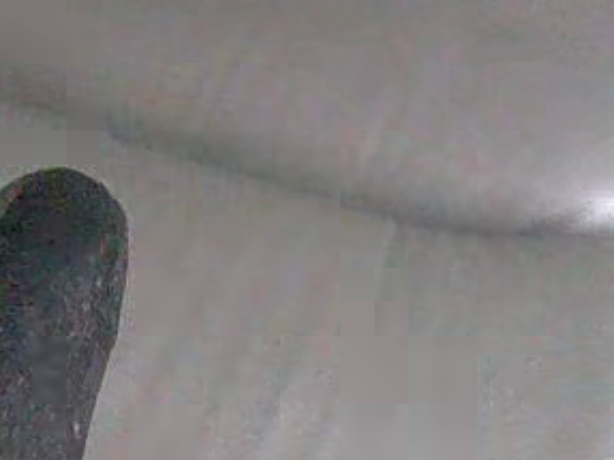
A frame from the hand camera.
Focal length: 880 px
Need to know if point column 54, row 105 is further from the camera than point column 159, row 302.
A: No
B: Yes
B
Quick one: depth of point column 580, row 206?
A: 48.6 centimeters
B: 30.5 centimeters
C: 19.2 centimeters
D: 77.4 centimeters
A
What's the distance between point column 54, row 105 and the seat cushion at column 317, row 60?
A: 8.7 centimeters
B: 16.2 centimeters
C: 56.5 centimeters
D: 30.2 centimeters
B
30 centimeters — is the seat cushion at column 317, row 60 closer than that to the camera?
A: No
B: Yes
A
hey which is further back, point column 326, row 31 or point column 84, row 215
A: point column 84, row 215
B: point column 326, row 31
B
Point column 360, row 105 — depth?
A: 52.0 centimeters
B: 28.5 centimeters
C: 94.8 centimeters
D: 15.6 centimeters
A
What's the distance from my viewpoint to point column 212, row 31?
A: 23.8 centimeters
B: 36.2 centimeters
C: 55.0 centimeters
C
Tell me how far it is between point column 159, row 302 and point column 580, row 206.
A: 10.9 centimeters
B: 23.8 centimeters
B
